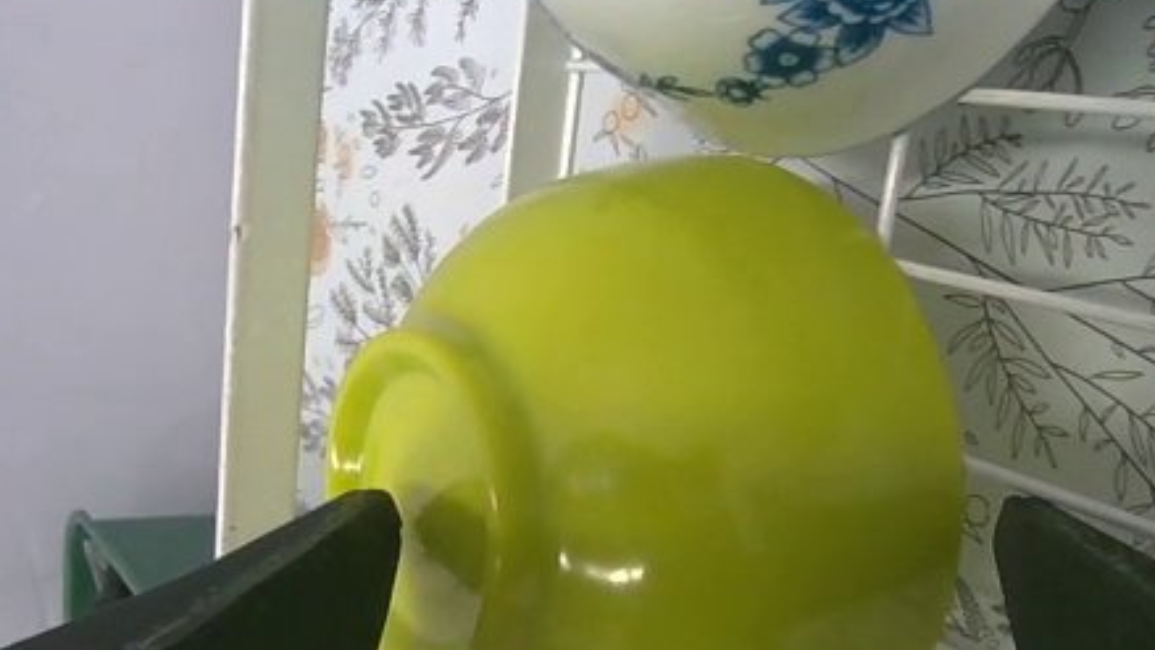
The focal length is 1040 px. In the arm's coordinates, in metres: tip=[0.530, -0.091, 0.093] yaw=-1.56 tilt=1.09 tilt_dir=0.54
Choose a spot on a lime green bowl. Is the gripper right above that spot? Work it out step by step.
Lime green bowl: pixel (659, 430)
Where the gripper would land: (696, 518)
Gap right in the picture ≈ 0.009 m (measured parallel to the ground, though from here the point appears left of the landing spot)
Gap up in the picture ≈ 0.013 m
Picture right, in the arm's axes = (cos(yaw), sin(yaw)) = (cos(-1.56), sin(-1.56)) = (0.011, -1.000)
Picture up, in the arm's axes = (-sin(yaw), cos(yaw)) = (1.000, 0.011)
Move = gap right * picture right + gap up * picture up = 0.009 * (0.011, -1.000) + 0.013 * (1.000, 0.011) = (0.013, -0.009) m
New position = tip + move = (0.530, -0.091) + (0.013, -0.009) = (0.543, -0.100) m
Distance to move = sqrt(0.013^2 + (-0.009)^2) = 0.016 m
Lined up (within 0.02 m)? 0.016 < 0.02, so yes
